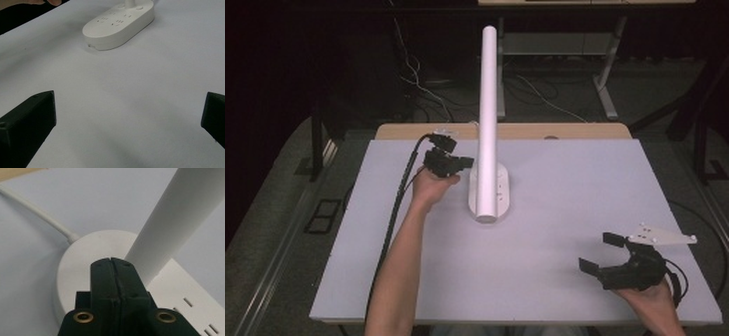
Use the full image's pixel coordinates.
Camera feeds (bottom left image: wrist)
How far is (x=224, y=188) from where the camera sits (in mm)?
94

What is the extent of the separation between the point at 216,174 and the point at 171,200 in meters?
0.021

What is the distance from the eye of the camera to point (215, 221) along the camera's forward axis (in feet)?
0.947

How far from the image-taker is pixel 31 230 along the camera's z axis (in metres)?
0.211

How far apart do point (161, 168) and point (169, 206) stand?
0.233 metres

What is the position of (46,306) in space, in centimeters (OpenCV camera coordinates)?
(-5.0, 4.1, 17.5)

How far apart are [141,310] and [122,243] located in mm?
118

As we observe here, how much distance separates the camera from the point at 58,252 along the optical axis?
20.6cm

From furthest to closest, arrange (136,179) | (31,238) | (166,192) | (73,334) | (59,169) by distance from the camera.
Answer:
(136,179) → (59,169) → (31,238) → (166,192) → (73,334)

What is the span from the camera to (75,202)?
24.6 centimetres

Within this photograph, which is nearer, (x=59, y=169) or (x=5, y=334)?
(x=5, y=334)

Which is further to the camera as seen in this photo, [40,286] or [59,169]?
[59,169]

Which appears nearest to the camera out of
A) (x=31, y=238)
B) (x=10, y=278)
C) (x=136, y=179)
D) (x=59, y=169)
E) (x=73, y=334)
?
(x=73, y=334)

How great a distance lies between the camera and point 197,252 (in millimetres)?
253

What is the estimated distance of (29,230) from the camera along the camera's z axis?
8.27 inches

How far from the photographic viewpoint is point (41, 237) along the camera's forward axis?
0.688 ft

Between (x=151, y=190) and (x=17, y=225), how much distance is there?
0.524ft

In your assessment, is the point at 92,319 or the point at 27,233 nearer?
the point at 92,319

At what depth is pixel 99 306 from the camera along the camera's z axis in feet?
0.252

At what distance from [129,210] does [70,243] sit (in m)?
0.088

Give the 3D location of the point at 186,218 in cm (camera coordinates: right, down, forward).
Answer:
(3.1, -1.4, 10.6)

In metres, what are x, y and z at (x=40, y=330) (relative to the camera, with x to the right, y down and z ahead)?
(-0.051, 0.056, 0.164)

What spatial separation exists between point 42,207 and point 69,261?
0.285 ft
